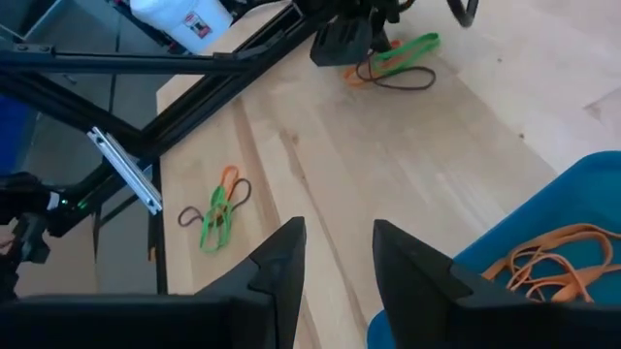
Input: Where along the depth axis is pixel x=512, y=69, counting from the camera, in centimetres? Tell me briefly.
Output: The distance from the camera to pixel x=512, y=69 is 28.7 centimetres.
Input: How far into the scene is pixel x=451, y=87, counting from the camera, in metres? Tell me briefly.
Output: Along the camera's viewing axis, pixel x=451, y=87 is 0.312 metres out.
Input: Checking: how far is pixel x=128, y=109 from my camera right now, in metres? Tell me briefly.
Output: Measured from the camera, pixel x=128, y=109 is 2.725 metres away.
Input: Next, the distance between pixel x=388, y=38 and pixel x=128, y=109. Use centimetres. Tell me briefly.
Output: A straight line from pixel x=388, y=38 to pixel x=128, y=109 would be 291.8 centimetres long.
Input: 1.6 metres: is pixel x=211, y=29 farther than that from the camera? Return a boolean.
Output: True
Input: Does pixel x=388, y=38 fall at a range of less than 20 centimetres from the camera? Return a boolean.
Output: False
